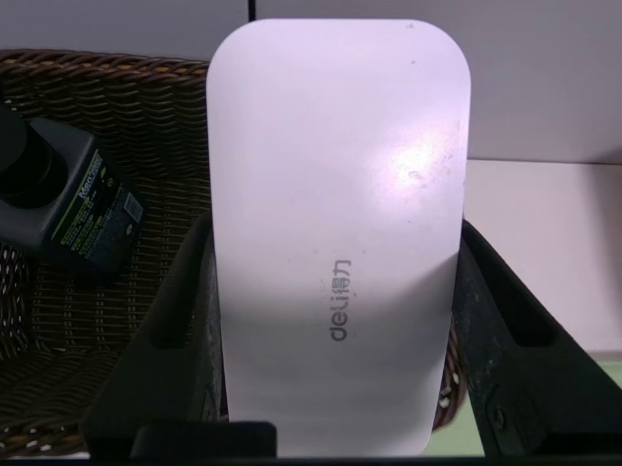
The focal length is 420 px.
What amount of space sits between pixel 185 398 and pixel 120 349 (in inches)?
9.14

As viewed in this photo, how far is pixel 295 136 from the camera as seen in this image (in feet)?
0.347

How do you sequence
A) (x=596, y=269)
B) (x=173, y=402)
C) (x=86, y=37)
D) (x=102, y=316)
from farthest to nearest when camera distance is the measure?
1. (x=596, y=269)
2. (x=102, y=316)
3. (x=86, y=37)
4. (x=173, y=402)

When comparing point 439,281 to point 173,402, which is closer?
point 173,402

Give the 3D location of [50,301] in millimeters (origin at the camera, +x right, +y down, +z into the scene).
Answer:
(-176, 47, 274)

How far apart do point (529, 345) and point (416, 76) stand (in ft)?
0.224

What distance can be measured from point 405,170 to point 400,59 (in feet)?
0.090

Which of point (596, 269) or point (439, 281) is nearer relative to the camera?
point (439, 281)

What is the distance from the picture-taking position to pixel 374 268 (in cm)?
11.5

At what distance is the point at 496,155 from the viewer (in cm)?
35.8

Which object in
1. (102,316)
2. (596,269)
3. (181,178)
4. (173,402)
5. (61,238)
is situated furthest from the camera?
(596,269)

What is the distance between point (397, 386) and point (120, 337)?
0.702 ft

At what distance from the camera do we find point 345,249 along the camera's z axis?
113mm

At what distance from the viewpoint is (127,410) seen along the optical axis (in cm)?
6.8

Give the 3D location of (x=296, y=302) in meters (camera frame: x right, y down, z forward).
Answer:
(-0.004, 0.020, 0.117)

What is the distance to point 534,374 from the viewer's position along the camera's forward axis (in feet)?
0.258

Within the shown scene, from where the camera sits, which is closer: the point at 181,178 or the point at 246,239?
the point at 246,239

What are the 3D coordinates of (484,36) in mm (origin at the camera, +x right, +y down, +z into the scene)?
(93, -105, 226)

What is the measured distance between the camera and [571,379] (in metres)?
0.078

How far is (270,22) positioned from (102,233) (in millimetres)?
178

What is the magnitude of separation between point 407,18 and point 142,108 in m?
0.157

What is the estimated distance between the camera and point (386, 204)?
0.363 feet

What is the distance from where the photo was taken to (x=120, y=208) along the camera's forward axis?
24.8 cm
